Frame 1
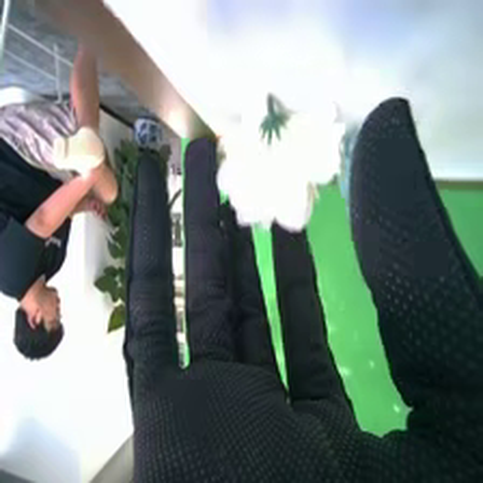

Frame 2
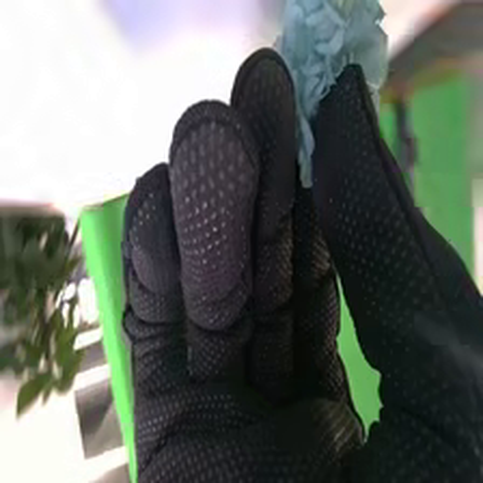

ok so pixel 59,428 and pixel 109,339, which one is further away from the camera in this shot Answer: Pixel 59,428
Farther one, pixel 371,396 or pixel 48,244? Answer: Pixel 48,244
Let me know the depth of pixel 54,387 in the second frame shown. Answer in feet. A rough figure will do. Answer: 8ft
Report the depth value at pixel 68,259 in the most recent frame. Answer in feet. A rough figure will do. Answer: 8ft
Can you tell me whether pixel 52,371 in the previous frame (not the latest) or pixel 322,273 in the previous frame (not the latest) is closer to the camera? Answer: Pixel 322,273 in the previous frame (not the latest)
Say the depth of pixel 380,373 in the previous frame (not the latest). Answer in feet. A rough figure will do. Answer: 3ft
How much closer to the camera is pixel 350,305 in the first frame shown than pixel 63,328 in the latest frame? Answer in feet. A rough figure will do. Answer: 4ft
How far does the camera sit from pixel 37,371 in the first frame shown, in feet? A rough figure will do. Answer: 8ft
